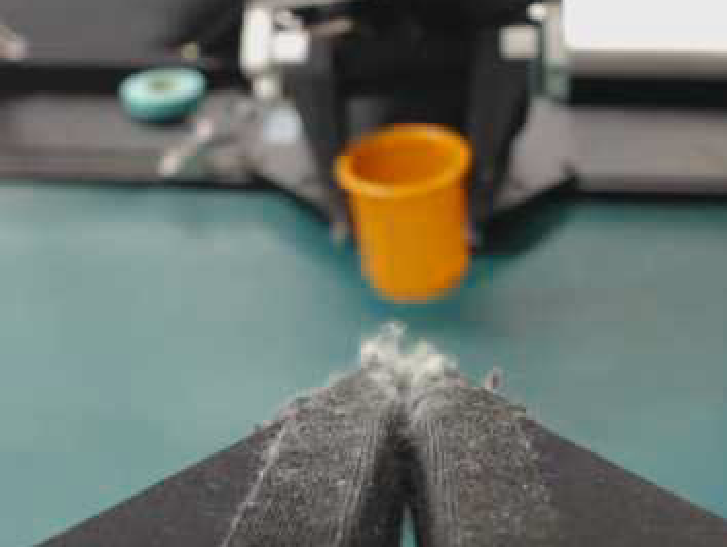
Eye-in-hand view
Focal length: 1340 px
the cup at (407, 212) / point (656, 529) distance (mm): 420
point (419, 107)–point (442, 527) distance (mm): 515
the cup at (407, 212) distance from viewpoint (mm): 518
point (419, 107) range from camera (mm): 610
range to point (19, 422) (mm): 527
viewer distance to point (442, 527) (mm): 104
